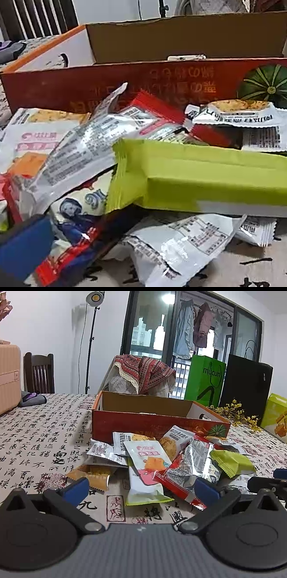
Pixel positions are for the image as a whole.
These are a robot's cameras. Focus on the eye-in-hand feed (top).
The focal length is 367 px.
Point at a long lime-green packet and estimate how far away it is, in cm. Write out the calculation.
Location: (221, 178)
Edge pixels: (225, 214), (228, 148)
Size in pixels = sqrt((228 - 225)^2 + (214 - 148)^2) = 66 px
True size ≈ 3.9 cm
Distance from the camera = focal length * true size / size in pixels = 367 * 3.9 / 66 = 21.7 cm
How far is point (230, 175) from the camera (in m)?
0.20
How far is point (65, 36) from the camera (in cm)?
50.2
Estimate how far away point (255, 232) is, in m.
0.20
